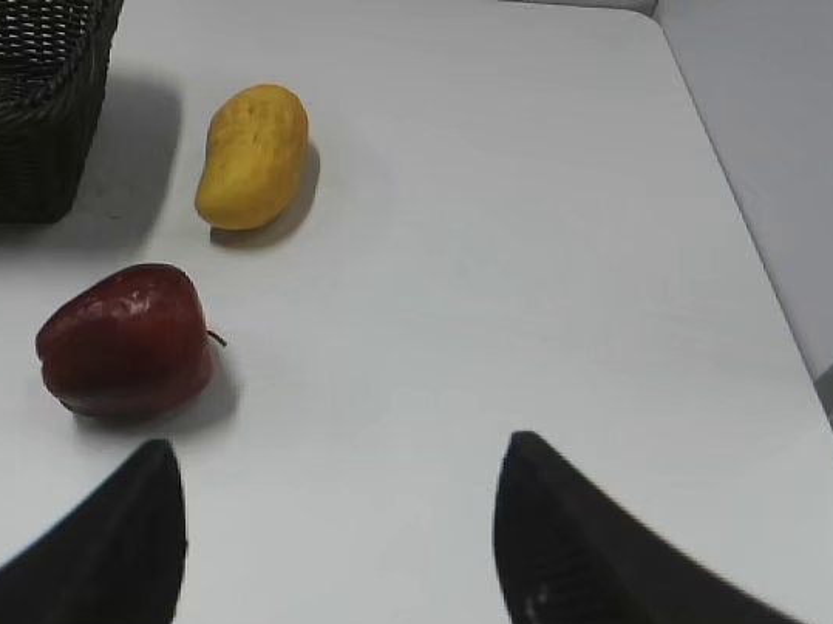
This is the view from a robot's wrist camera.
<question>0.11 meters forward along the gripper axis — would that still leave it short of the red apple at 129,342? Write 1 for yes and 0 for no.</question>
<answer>1</answer>
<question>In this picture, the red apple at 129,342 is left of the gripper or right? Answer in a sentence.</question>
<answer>Pretty sure it's left.</answer>
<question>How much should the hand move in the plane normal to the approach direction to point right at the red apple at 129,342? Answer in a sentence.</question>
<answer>Shift 0.093 meters left and 0.067 meters down.</answer>
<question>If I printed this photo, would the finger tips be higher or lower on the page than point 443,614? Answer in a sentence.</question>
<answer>In the photo, the finger tips appear higher than point 443,614.</answer>
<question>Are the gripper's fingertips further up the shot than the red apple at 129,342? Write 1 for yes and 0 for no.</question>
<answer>0.</answer>
